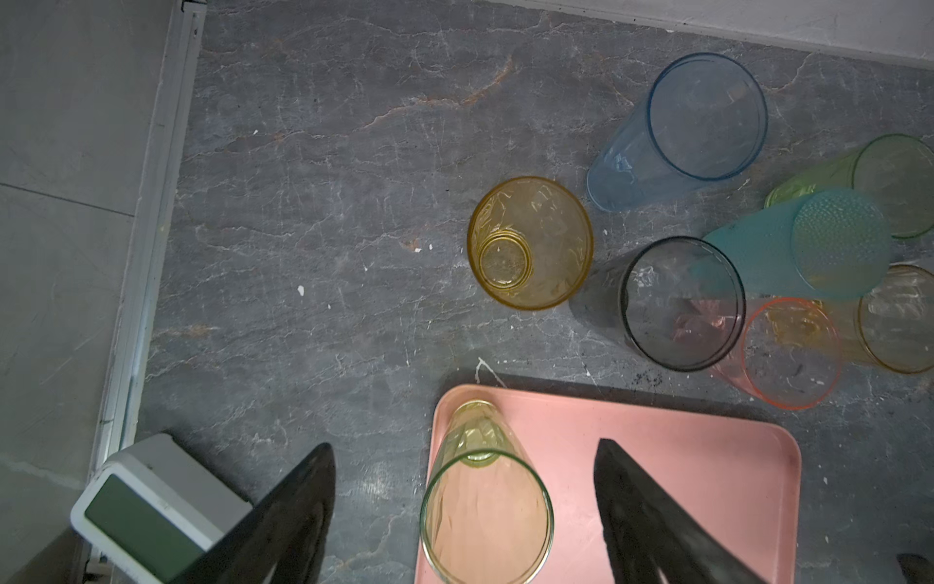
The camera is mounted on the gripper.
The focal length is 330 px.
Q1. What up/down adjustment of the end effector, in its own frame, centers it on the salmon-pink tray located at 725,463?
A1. Down by 23.1 centimetres.

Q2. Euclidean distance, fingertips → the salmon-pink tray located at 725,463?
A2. 39.3 centimetres.

